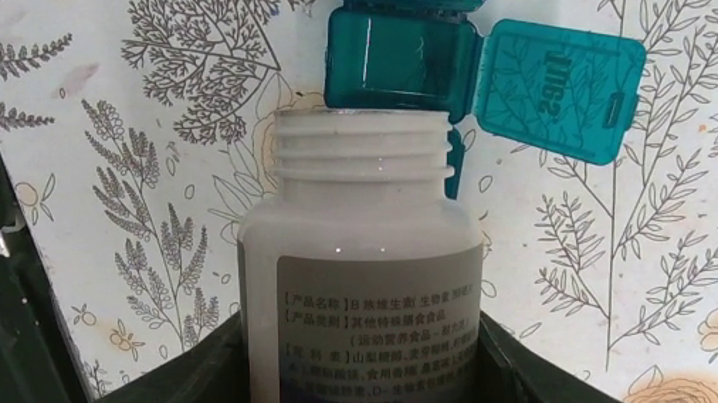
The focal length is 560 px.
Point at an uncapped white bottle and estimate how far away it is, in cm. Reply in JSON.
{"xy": [361, 324], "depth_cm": 9.5}
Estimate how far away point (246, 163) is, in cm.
18.1
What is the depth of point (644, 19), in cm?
15.6
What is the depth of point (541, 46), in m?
0.131
